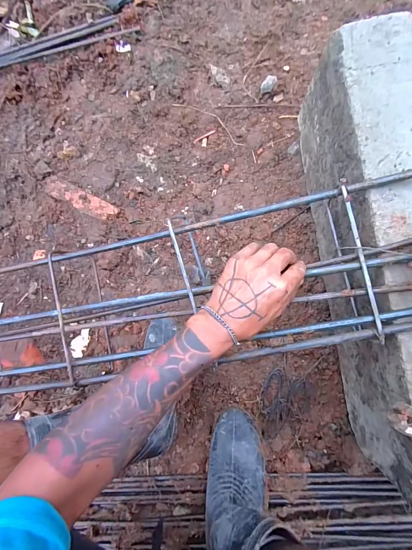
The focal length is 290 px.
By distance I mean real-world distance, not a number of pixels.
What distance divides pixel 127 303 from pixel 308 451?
43.2 cm

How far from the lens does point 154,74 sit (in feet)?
2.052

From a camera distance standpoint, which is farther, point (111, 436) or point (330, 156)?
point (330, 156)

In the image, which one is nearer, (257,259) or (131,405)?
(131,405)

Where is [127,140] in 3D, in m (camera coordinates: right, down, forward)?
(-0.171, -0.291, 0.632)

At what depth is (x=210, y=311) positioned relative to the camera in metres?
0.307

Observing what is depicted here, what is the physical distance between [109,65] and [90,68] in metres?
0.049

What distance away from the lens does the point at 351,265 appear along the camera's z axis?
0.339 m

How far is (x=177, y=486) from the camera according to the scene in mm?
539

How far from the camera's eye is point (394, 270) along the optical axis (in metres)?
0.336

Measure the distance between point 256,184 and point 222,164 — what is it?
0.282ft

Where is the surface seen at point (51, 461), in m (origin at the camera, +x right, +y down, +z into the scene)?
(-0.119, 0.143, 0.224)

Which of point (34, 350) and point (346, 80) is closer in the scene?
point (346, 80)

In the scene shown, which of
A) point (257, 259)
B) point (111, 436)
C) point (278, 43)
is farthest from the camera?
point (278, 43)

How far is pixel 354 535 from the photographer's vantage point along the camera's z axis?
0.470 m

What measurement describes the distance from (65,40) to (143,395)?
31.93 inches

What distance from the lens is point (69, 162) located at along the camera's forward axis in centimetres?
64.4

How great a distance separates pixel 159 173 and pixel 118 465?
533 millimetres

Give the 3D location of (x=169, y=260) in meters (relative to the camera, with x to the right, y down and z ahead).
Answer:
(-0.074, -0.030, 0.596)

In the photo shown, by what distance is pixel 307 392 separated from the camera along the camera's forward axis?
541 millimetres

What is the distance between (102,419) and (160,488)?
402 millimetres

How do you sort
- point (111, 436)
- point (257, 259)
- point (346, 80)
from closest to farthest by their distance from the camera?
point (111, 436) < point (257, 259) < point (346, 80)

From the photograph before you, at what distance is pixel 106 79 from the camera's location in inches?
25.57
